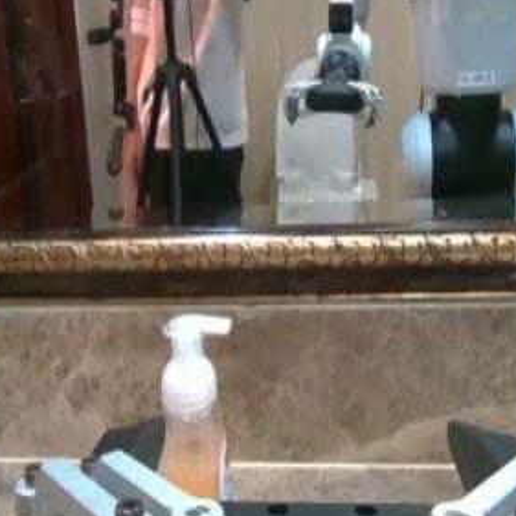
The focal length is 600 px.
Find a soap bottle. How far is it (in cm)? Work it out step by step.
Pixel: (193, 461)
Endpoints: (164, 406), (220, 406)
Apparent size = 220 - 164 = 56 px
Physical size: about 4.4 cm
Distance = focal length * physical size / apparent size = 600 * 4.4 / 56 = 47.1 cm
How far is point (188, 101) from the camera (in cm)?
175.4
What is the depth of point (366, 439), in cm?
58.8
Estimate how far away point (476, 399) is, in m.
0.569
